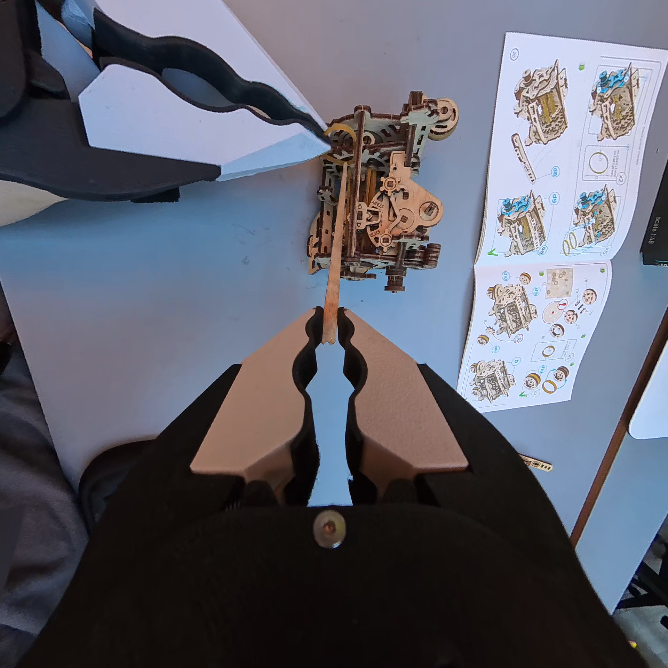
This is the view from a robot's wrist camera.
Behind the spot at (42, 321), at a greater camera distance, sits the spot at (564, 465), by 15.4 cm.
Behind the spot at (227, 634), at a greater camera distance, sits the spot at (617, 454), by 32.1 cm.
Behind the spot at (439, 488), at a greater camera distance, sits the spot at (581, 1), by 13.1 cm.
The actual distance between the spot at (581, 1) and the spot at (564, 465) is close to 43.5 cm.
Seen from the camera, the spot at (597, 102) lies at a depth of 21.4 cm.
The Euclidean distance from the spot at (42, 321) to the spot at (597, 102) measures 43.6 cm.
